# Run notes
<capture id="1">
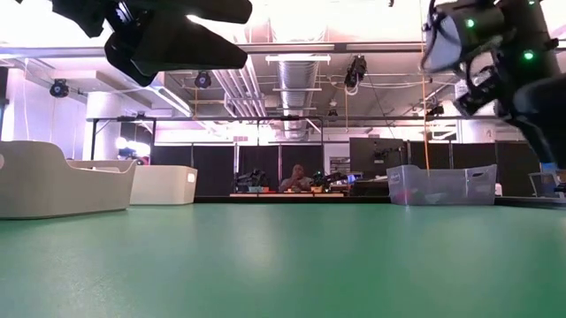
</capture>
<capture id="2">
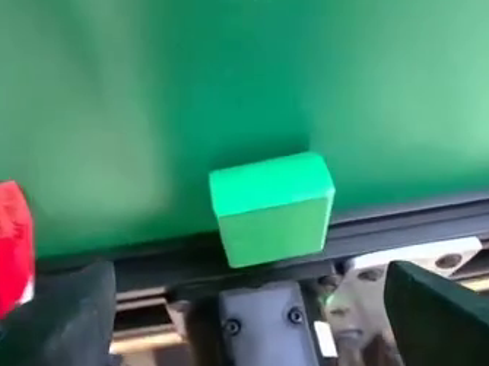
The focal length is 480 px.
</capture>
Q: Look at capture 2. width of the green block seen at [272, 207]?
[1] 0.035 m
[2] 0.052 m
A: [1]
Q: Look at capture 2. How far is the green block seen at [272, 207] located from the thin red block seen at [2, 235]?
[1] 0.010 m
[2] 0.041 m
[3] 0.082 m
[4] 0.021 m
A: [3]
